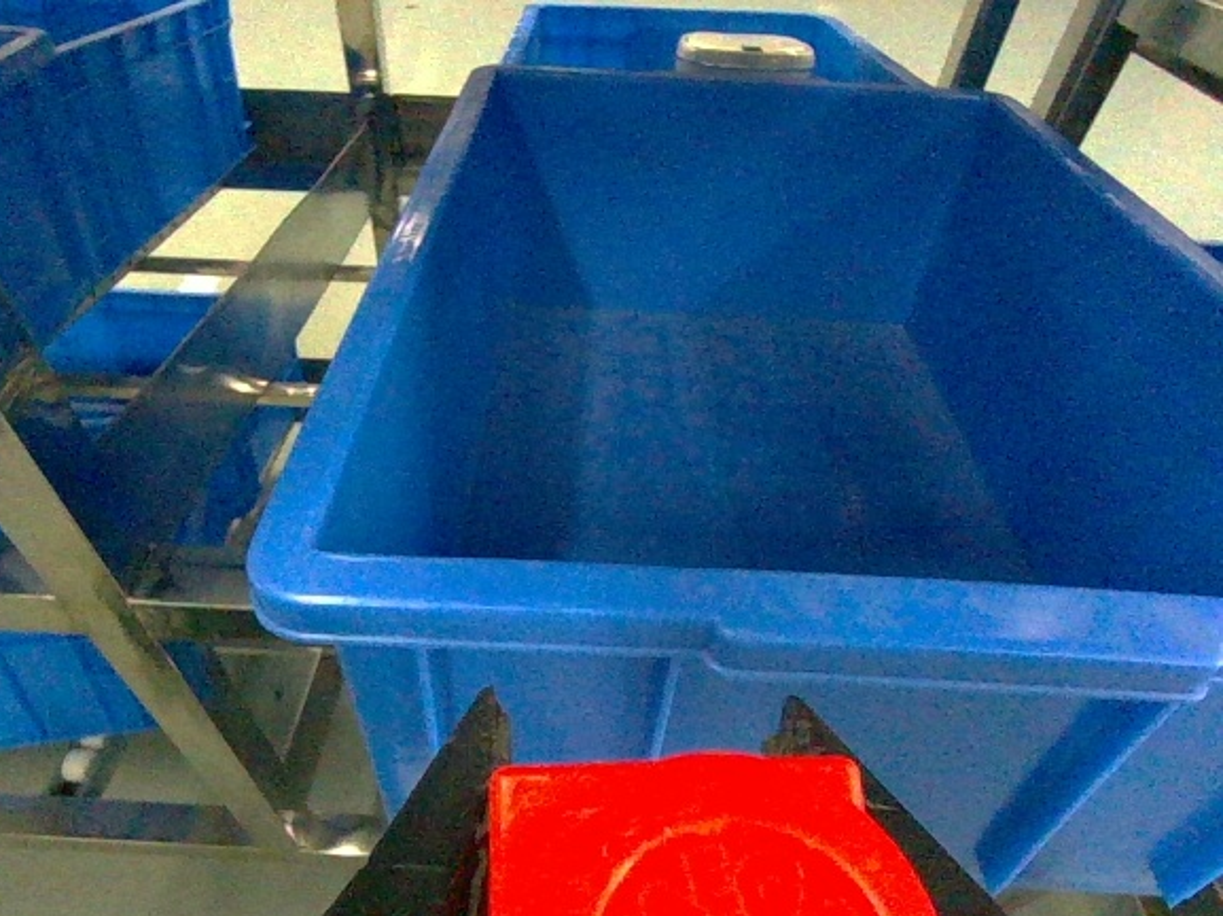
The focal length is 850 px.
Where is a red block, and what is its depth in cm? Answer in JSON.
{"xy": [721, 885], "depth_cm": 6.1}
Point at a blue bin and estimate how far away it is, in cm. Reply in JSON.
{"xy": [556, 37], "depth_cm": 90.2}
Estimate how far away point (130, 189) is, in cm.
71.5
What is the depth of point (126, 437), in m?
0.443
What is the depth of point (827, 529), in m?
0.496
